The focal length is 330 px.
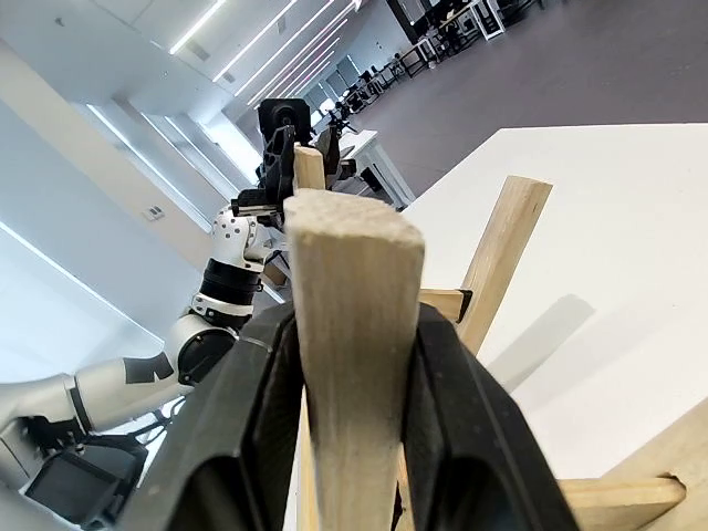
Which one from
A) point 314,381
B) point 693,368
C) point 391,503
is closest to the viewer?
point 314,381

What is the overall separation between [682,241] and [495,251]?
199 mm

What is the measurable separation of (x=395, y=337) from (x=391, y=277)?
14 millimetres

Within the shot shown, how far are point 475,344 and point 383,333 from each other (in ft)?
0.70

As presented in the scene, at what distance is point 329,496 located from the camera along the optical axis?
0.300 ft

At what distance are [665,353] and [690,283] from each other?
0.07 metres

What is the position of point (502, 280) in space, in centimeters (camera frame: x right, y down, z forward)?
(11.2, -0.3, 25.0)

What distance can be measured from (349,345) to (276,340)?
0.053 feet

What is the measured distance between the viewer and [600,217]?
381mm

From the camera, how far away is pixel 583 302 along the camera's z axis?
31.8 centimetres

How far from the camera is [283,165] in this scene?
0.25 meters

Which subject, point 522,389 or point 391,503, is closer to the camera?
point 391,503

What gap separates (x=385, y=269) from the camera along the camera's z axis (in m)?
0.07

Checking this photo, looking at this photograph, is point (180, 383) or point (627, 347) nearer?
point (627, 347)

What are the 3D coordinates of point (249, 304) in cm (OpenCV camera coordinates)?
(-12.0, 2.4, 39.1)

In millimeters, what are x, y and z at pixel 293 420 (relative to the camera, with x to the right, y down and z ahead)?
(-14, 32, 79)

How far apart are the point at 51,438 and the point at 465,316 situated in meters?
0.40

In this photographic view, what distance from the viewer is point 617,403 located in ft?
0.79

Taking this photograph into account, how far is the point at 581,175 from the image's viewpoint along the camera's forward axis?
45.4 cm

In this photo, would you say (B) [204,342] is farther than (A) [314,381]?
Yes

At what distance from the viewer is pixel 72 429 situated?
0.32m

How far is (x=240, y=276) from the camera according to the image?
0.38m

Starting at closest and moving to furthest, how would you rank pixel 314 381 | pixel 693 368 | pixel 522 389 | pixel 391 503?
1. pixel 314 381
2. pixel 391 503
3. pixel 693 368
4. pixel 522 389
